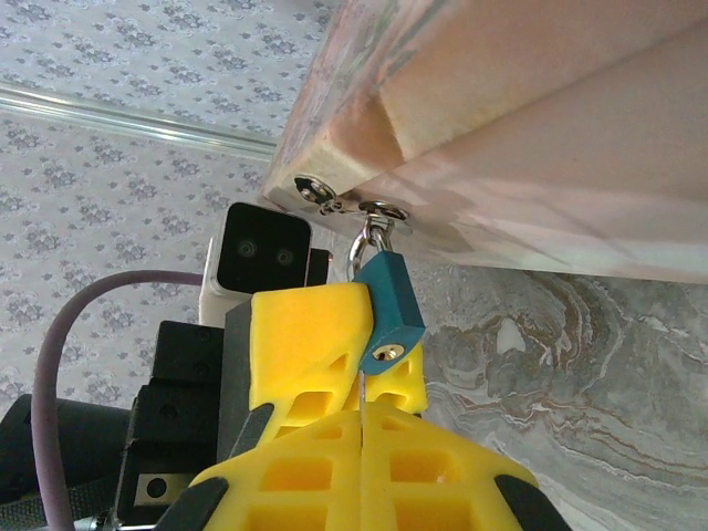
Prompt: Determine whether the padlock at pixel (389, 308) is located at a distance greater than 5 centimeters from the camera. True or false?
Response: True.

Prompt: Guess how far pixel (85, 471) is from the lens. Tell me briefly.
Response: 18.3 centimeters from the camera.

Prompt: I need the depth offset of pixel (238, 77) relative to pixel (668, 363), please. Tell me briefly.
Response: Something like 54.8 centimeters.

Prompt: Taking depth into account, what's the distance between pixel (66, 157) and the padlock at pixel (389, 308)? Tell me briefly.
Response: About 83.6 centimeters, straight-line.

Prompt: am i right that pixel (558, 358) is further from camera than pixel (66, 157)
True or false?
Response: False.

